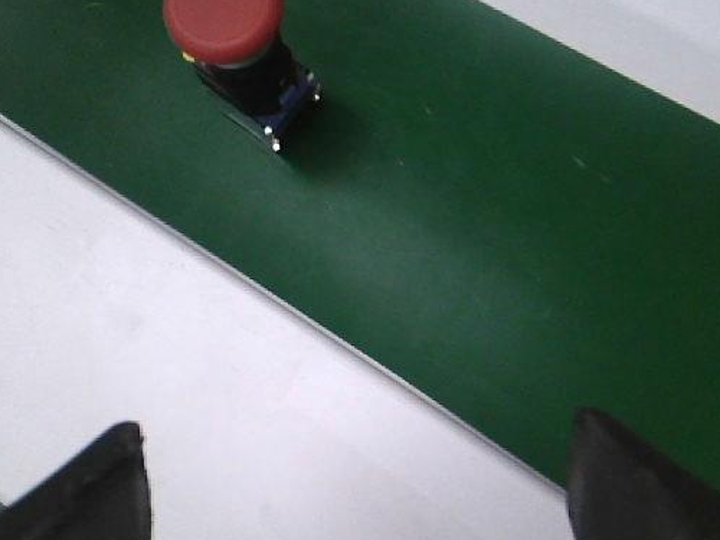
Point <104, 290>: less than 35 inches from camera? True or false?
True.
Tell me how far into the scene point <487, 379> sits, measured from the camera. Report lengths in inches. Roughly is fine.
10 inches.
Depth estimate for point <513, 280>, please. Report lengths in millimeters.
I'd estimate 271 millimeters.
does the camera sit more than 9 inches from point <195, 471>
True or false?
True.
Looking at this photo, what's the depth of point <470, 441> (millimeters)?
Maybe 325 millimeters.
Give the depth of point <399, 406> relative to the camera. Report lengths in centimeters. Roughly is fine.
Close to 33 centimeters.
